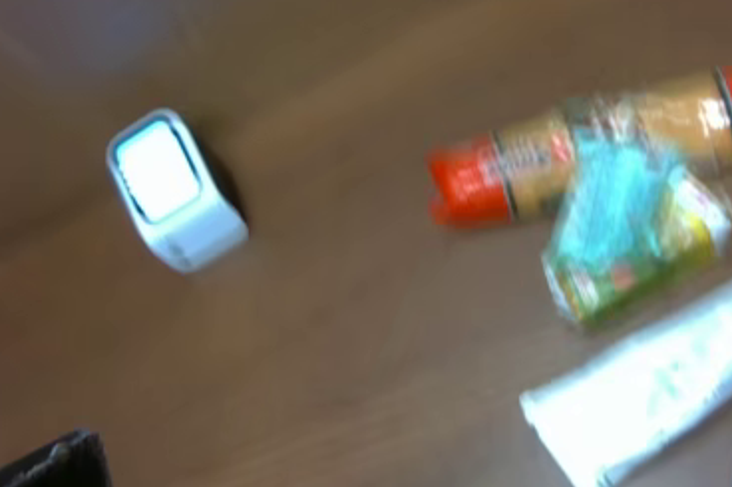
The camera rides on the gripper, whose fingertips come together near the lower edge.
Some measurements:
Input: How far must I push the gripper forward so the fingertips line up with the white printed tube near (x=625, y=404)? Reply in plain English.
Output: 28.0 cm ahead.
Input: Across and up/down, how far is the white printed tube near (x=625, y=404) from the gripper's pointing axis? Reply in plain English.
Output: It's 14.0 cm to the right and 22.0 cm down.
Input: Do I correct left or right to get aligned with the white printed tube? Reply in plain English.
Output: The white printed tube? right.
